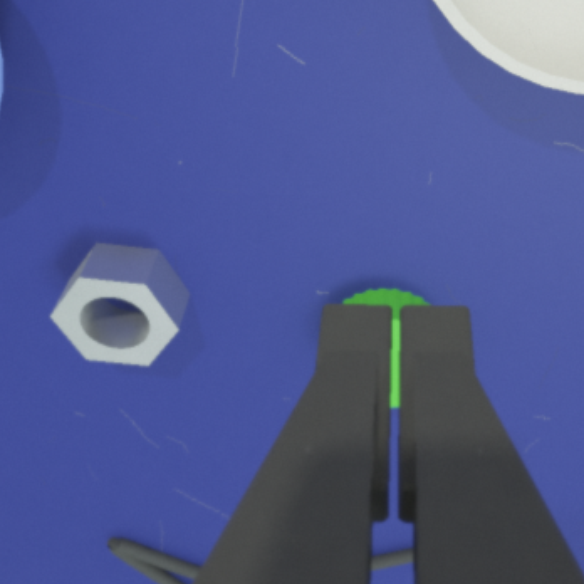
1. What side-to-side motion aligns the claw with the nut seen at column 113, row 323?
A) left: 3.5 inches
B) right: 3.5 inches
A) left: 3.5 inches
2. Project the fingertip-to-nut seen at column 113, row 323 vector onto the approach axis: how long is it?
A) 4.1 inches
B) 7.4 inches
A) 4.1 inches
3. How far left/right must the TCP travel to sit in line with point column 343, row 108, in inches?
Left: 0.6 inches.
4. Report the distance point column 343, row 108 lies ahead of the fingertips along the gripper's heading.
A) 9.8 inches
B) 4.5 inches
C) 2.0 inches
B) 4.5 inches
